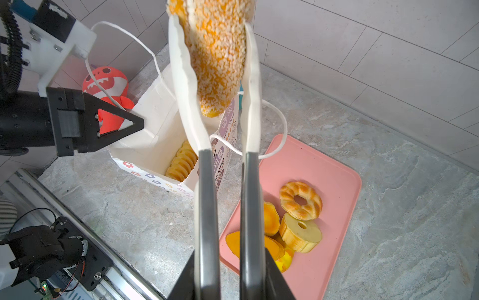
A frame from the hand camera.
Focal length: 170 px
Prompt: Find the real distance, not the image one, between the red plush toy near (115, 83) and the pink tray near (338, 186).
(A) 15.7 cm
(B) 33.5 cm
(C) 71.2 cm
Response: C

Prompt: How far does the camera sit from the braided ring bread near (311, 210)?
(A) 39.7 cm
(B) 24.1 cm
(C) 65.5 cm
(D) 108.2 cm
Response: A

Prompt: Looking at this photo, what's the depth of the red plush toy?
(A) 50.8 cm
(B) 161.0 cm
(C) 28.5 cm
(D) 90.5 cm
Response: A

